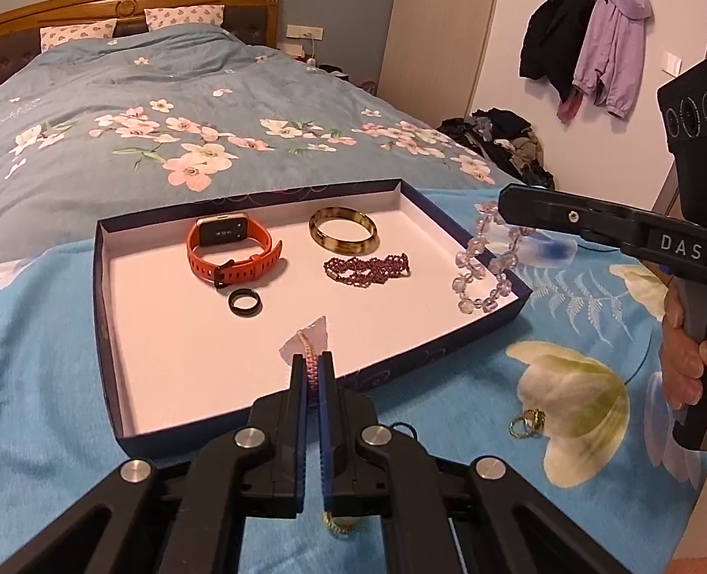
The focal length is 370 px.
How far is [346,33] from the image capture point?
2.112 meters

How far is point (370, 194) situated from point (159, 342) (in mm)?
250

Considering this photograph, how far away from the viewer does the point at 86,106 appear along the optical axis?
0.591 m

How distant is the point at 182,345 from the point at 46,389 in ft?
0.308

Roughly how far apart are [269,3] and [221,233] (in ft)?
7.153

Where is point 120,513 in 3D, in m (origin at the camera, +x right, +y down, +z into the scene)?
(-0.041, 0.043, 0.049)

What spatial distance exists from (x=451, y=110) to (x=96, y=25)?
6.845 ft

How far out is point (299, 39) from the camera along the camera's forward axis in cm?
199.9

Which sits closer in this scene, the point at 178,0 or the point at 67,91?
the point at 67,91

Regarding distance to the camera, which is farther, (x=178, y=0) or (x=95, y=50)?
(x=178, y=0)

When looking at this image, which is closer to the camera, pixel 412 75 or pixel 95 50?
pixel 95 50

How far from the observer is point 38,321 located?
18.3 centimetres

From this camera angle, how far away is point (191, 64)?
4.045 ft

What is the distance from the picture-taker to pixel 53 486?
0.387 feet

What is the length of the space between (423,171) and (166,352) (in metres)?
0.638

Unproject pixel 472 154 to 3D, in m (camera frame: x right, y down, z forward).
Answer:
(0.326, -0.348, 0.906)

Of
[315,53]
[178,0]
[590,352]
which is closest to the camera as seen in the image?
[590,352]

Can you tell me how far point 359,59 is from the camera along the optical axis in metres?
2.304

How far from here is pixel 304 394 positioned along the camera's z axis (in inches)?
4.01

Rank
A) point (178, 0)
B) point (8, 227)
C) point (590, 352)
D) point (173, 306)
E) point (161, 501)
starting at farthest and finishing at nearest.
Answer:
point (178, 0)
point (8, 227)
point (590, 352)
point (173, 306)
point (161, 501)

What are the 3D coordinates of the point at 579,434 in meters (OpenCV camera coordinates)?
(0.167, 0.107, 0.216)

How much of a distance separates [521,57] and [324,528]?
1.937 m

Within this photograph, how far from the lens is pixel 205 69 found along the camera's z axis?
4.088ft
